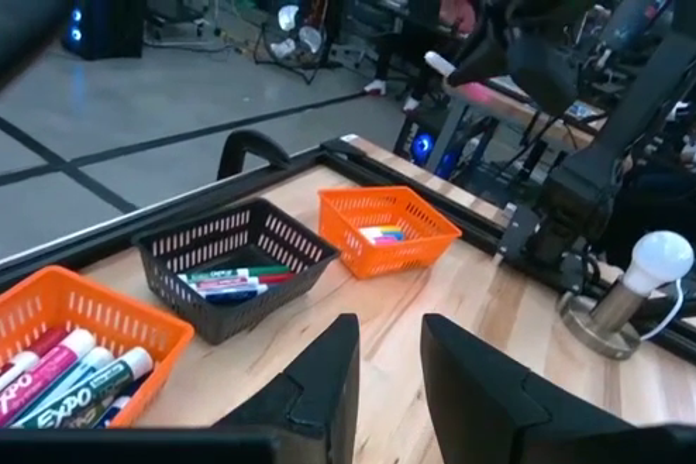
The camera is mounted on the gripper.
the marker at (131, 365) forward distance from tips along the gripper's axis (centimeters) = 15.5
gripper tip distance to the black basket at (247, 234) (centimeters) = 39.2
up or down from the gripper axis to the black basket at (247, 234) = down
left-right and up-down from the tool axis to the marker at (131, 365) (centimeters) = left by 15.3, then down by 11.0
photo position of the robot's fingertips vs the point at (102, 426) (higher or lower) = higher
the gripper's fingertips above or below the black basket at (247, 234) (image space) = below
